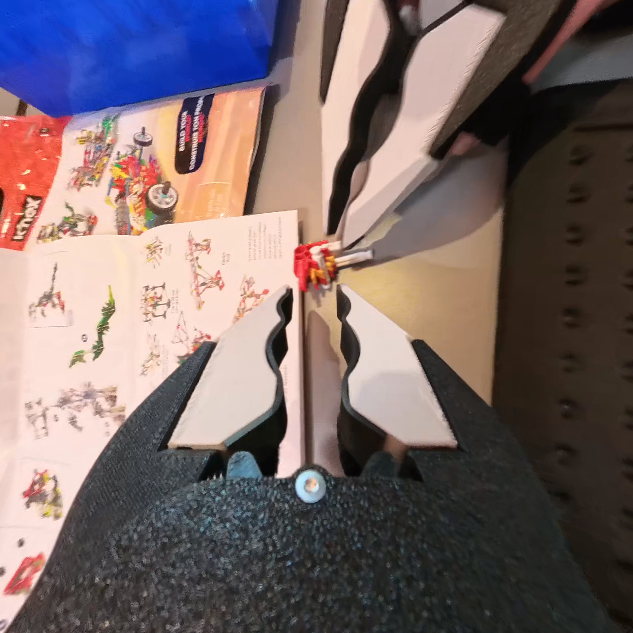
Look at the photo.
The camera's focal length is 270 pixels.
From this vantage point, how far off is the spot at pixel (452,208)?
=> 171mm
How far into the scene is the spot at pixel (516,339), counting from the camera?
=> 142mm
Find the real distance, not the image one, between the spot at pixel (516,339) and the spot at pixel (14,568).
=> 414mm
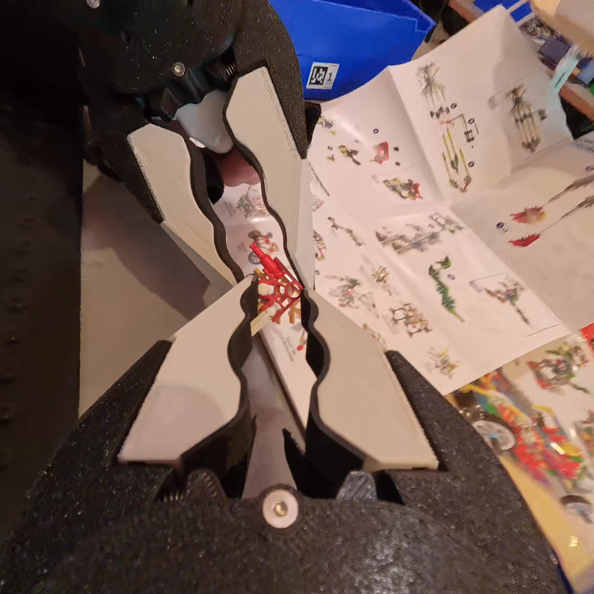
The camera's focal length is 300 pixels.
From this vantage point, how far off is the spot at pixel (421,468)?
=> 61mm
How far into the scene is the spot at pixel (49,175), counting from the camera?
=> 227mm
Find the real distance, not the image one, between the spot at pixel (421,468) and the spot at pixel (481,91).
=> 469mm
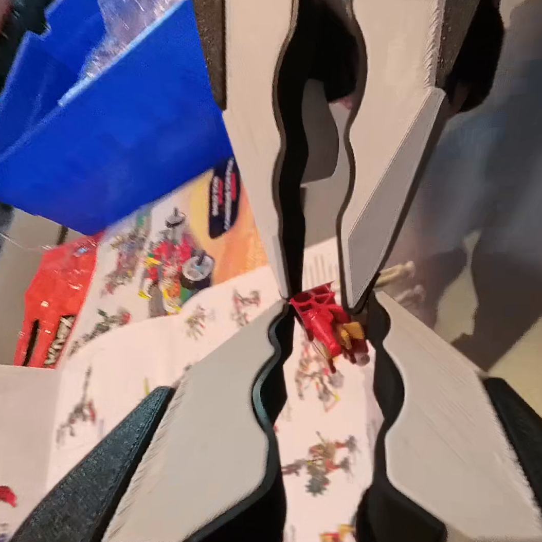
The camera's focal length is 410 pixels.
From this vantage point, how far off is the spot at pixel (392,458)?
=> 68mm
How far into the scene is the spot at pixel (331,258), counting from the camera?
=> 233mm
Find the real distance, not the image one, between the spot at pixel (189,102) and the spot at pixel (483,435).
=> 309mm
